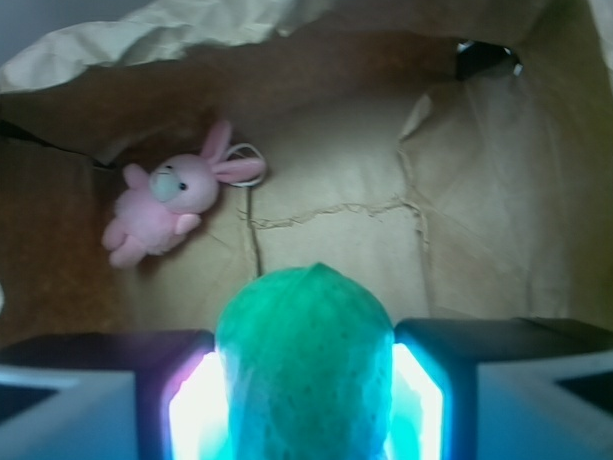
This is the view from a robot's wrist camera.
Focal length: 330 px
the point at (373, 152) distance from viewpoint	22.1 centimeters
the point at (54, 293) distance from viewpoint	18.4 centimeters
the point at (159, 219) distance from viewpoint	19.9 centimeters
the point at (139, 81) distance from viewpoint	17.0 centimeters
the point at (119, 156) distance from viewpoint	22.2 centimeters
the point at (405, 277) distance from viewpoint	21.1 centimeters
